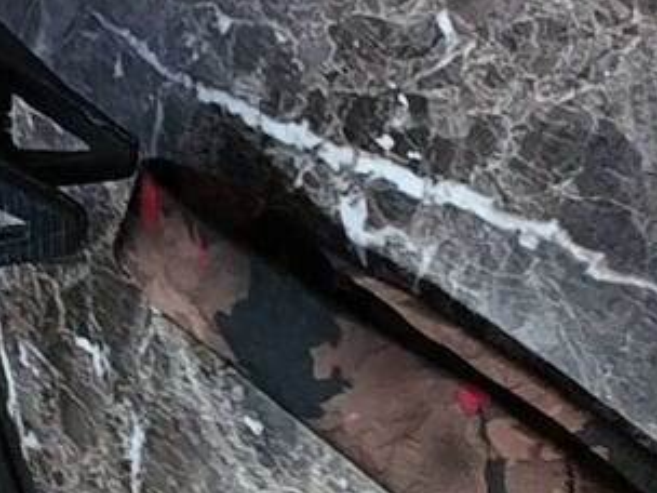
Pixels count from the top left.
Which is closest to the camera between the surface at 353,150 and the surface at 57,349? The surface at 353,150.
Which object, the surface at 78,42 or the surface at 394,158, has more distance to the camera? The surface at 78,42.
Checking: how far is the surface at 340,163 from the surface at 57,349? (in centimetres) 17 centimetres.
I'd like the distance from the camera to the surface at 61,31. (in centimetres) 34 centimetres.
